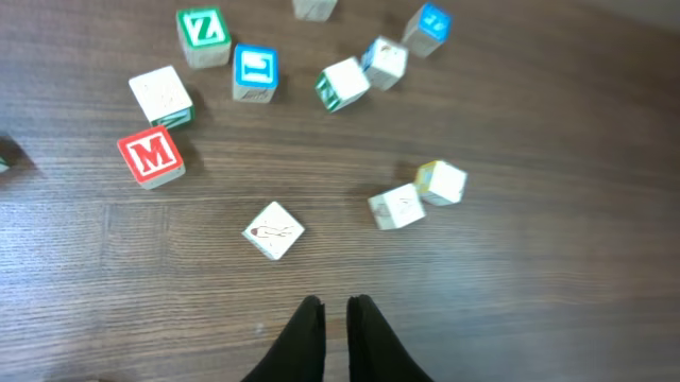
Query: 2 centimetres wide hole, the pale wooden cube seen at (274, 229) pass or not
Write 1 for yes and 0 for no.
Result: 0
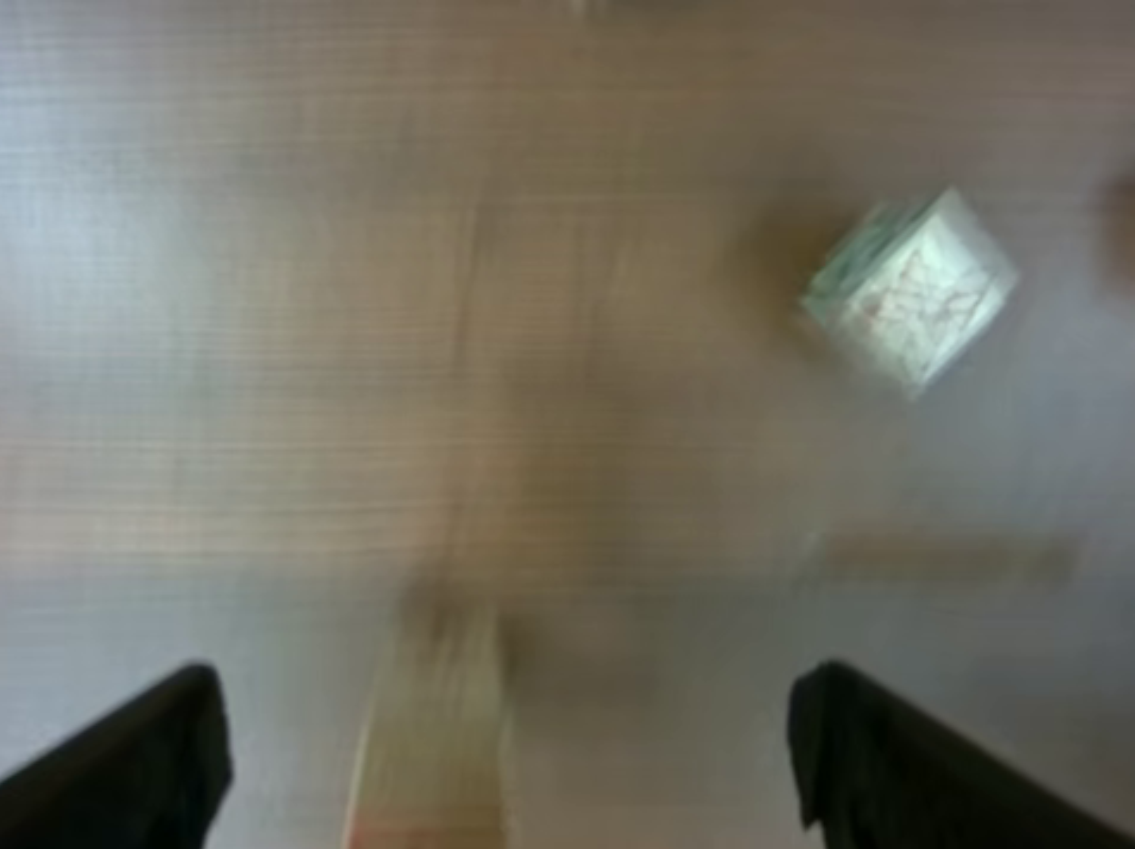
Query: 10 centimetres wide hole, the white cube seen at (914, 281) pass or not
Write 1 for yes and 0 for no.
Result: 1
